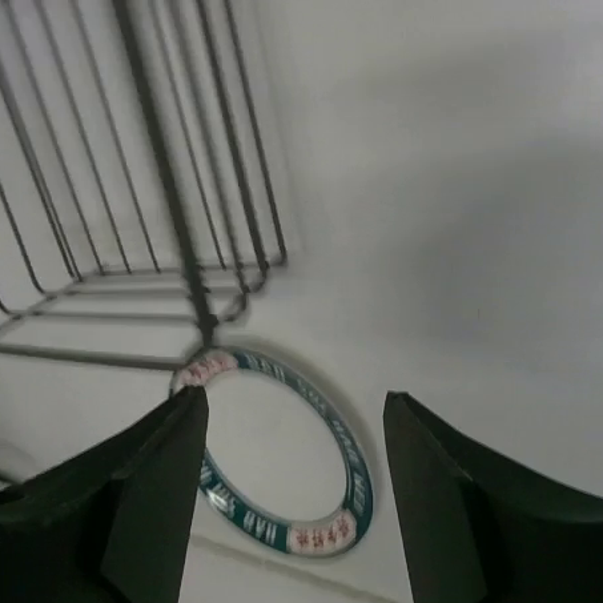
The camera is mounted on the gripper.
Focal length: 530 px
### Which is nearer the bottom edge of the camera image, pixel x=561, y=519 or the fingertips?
pixel x=561, y=519

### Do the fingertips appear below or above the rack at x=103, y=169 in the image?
below

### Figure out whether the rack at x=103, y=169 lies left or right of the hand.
left

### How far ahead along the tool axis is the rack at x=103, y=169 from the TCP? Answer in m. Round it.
around 0.24 meters

